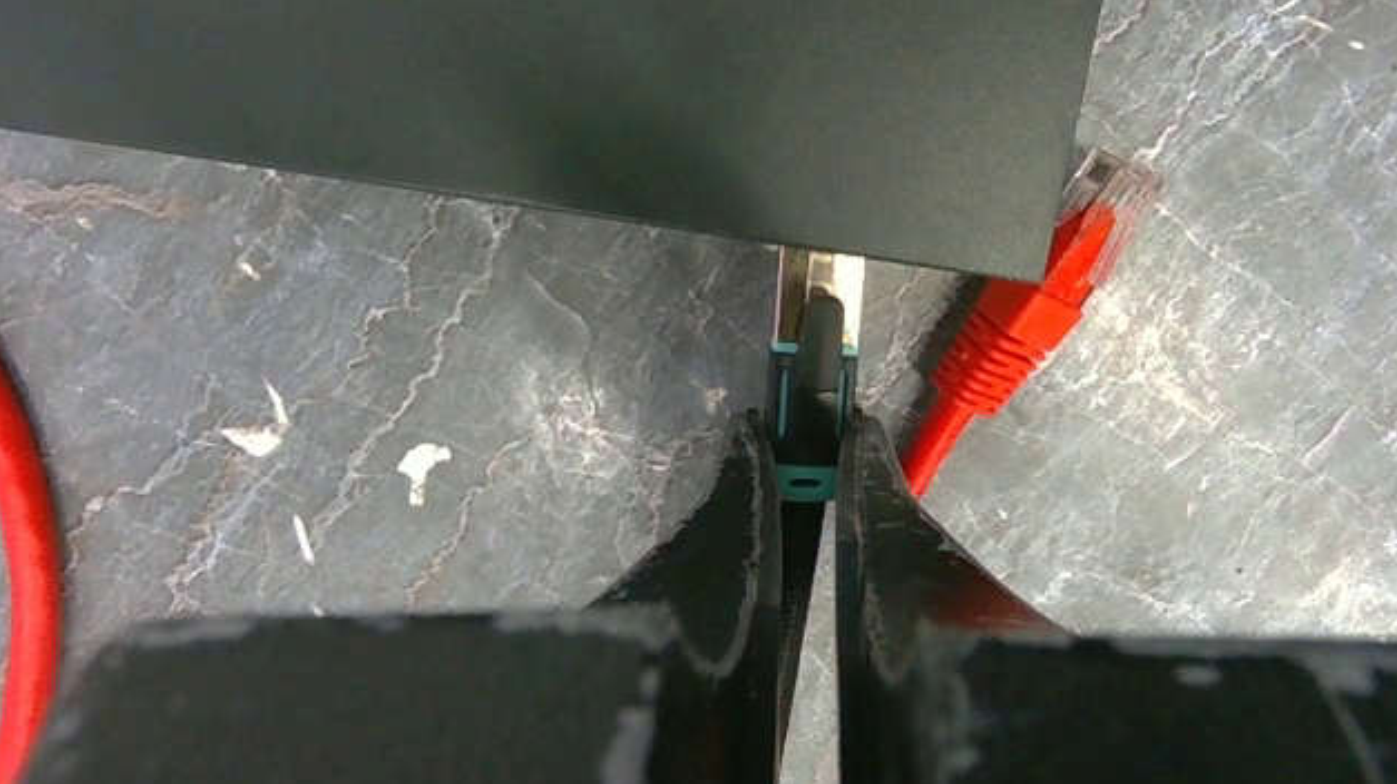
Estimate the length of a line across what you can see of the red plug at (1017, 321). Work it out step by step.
Real size: about 1.3 cm
Opposite edges: (980, 292), (1052, 348)
Size in the image = sqrt((1052 - 980)^2 + (348 - 292)^2) = 91 px
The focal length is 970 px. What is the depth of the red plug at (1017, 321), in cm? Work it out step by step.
Distance = focal length * real size / size in the image = 970 * 1.3 / 91 = 13.9 cm
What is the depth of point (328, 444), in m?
0.147
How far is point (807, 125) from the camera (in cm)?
11.6
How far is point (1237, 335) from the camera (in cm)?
15.5
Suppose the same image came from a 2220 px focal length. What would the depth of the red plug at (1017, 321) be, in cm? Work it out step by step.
Distance = focal length * real size / size in the image = 2220 * 1.3 / 91 = 31.7 cm
